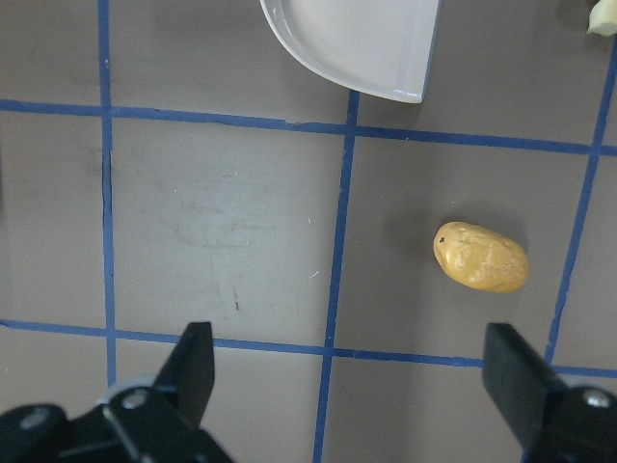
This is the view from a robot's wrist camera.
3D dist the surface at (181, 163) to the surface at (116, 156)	6.5 centimetres.
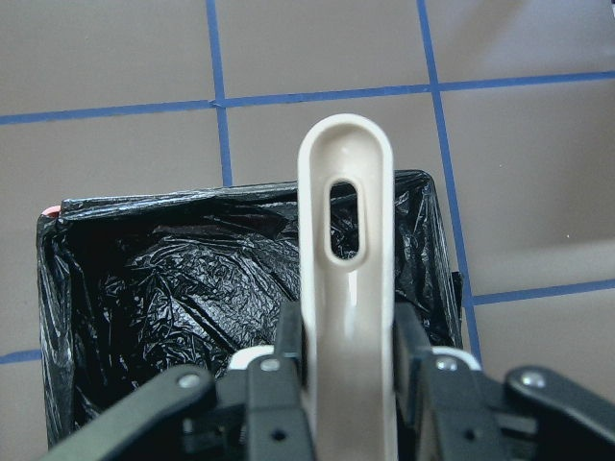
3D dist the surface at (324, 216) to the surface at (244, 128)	34.3 centimetres.
